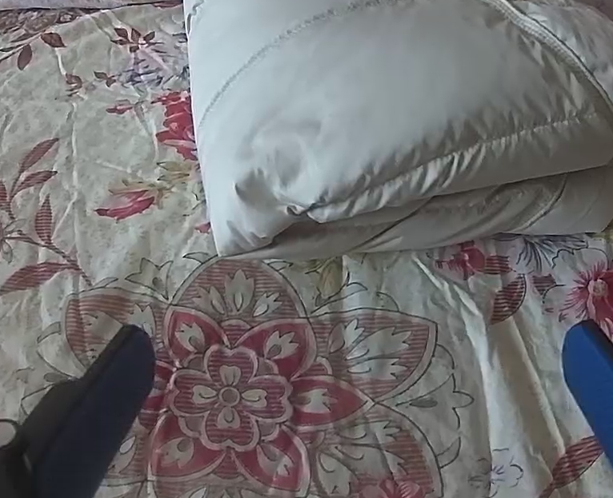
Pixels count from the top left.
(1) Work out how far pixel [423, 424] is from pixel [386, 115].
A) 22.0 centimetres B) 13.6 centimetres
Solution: B) 13.6 centimetres
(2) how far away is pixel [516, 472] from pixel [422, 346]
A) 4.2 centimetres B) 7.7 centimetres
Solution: B) 7.7 centimetres
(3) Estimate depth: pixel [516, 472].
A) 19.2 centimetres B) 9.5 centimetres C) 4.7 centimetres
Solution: A) 19.2 centimetres
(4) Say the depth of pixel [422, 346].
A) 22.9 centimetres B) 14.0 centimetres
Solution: A) 22.9 centimetres
